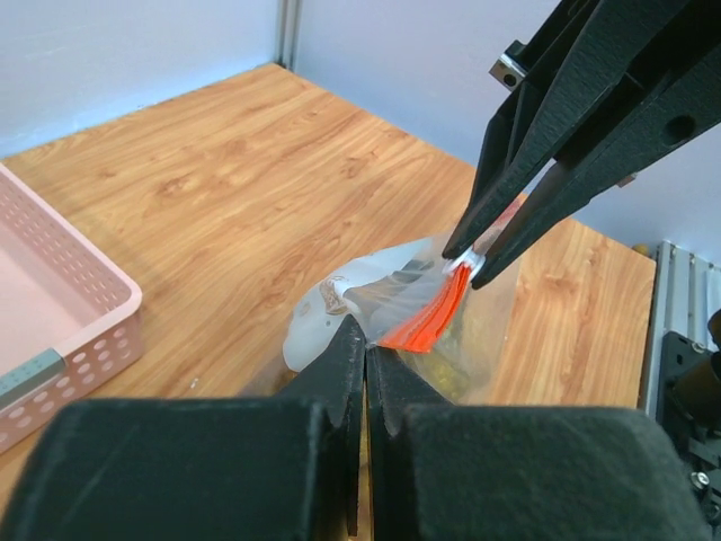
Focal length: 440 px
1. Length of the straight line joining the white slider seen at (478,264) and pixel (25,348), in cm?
36.7
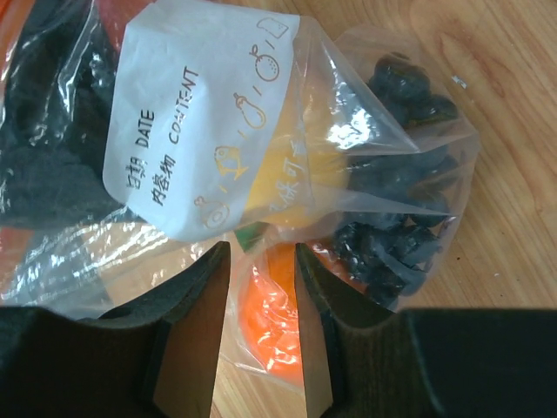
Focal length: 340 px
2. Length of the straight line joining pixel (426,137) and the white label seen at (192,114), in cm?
10.9
